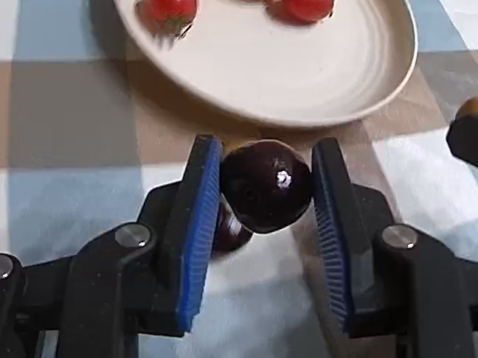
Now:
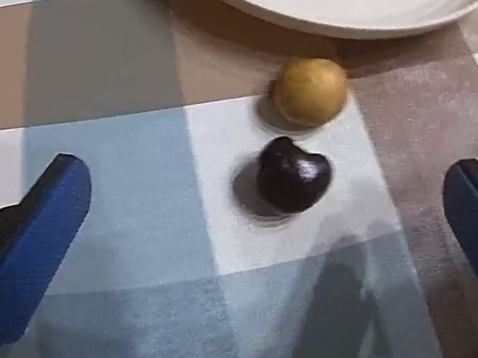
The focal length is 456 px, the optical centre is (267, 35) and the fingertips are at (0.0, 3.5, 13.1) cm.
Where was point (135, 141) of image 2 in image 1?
[100, 191]
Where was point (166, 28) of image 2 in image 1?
[126, 99]
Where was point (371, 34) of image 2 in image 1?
[289, 124]
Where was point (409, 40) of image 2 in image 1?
[320, 130]
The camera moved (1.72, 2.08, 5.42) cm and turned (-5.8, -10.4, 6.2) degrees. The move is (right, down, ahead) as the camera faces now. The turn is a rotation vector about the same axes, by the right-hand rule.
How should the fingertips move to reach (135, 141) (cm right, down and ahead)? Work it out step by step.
Same point in image 1: (100, 191)
Lens distortion: too large to triangulate
Depth ≈ 17.9 cm
Right of the camera ≈ -5.5 cm
Down from the camera ≈ 4.4 cm
From the fingertips = (right, down, depth) − fingertips = (-5.5, 4.4, 17.9) − (0.0, 3.5, 13.1) = (-5.5, 0.9, 4.8) cm
Between the fingers? no
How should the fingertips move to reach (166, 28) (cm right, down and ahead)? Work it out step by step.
Same point in image 1: (126, 99)
Lens distortion: too large to triangulate
Depth ≈ 21.5 cm
Right of the camera ≈ -4.9 cm
Down from the camera ≈ -0.4 cm
From the fingertips = (right, down, depth) − fingertips = (-4.9, -0.4, 21.5) − (0.0, 3.5, 13.1) = (-4.9, -3.9, 8.4) cm
Between the fingers? no
